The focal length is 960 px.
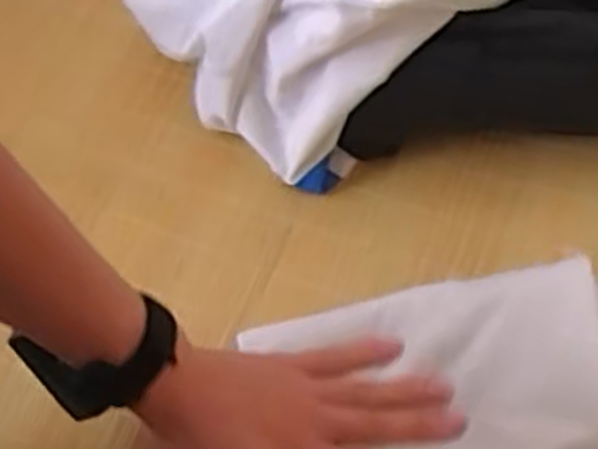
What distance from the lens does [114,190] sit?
0.699 m

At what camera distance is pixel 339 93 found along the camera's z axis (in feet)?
2.104

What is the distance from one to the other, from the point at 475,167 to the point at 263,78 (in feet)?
0.543

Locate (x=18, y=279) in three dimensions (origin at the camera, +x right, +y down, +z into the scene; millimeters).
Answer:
(-135, 26, 454)

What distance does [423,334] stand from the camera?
1.933ft

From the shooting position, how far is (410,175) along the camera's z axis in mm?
694

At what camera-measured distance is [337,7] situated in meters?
0.598

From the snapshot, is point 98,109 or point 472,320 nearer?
point 472,320

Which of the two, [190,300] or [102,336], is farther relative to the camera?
[190,300]

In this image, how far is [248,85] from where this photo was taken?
66.8cm

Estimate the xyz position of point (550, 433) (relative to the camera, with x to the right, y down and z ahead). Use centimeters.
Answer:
(13.5, 11.4, 53.1)

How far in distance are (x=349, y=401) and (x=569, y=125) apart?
25.6 cm

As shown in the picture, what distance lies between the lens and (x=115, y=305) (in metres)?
0.484

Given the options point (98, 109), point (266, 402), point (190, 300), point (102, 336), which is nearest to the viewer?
point (102, 336)

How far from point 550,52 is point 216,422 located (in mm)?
318

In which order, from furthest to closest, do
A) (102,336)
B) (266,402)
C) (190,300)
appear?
(190,300), (266,402), (102,336)

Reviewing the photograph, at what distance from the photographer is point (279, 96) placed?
664 millimetres

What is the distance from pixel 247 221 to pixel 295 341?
4.56 inches

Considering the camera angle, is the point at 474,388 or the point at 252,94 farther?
the point at 252,94

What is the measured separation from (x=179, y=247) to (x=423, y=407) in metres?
0.207

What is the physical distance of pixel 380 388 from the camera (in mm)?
573

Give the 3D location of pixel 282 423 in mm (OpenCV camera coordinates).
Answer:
(-9, 114, 548)

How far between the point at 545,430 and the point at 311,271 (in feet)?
0.627
